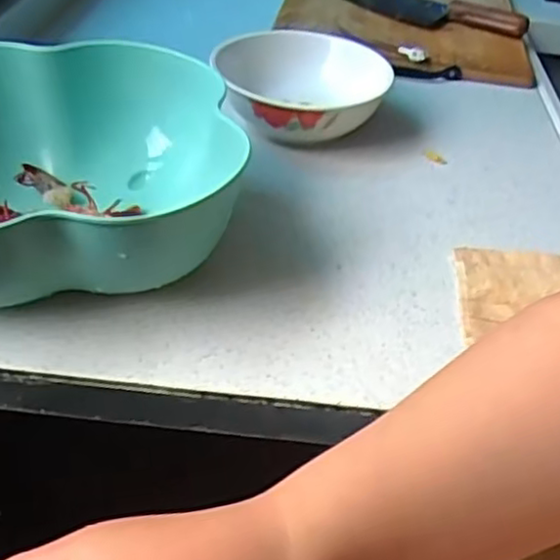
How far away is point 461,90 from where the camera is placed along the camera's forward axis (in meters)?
0.764

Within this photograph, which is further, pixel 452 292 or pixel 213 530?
pixel 452 292

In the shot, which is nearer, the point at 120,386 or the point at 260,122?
the point at 120,386

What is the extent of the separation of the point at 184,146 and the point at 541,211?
0.299 metres

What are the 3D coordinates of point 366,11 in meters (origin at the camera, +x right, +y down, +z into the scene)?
(0.110, -0.340, 0.867)

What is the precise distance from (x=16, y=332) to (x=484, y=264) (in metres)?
0.325

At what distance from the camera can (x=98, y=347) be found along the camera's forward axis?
423 mm

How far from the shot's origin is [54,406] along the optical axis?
0.394m

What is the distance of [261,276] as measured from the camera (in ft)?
1.582

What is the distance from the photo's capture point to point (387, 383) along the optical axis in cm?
41.4

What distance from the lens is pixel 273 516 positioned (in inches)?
9.48

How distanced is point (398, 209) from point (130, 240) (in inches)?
10.07

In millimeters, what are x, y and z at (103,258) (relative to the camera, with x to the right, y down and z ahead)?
(-98, -12, 391)

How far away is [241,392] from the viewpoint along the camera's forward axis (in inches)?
15.91

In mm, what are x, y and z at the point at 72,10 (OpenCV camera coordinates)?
(-271, -355, 923)

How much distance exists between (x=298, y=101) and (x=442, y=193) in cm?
18.0

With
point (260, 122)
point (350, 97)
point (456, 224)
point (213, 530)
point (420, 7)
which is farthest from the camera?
point (420, 7)

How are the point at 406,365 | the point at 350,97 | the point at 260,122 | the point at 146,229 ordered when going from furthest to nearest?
the point at 350,97 > the point at 260,122 > the point at 406,365 > the point at 146,229

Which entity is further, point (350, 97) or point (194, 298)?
point (350, 97)

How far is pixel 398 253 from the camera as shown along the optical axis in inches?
20.23

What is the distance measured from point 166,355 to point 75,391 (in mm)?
56

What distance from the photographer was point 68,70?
53.9 cm

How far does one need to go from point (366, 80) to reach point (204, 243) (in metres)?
0.339
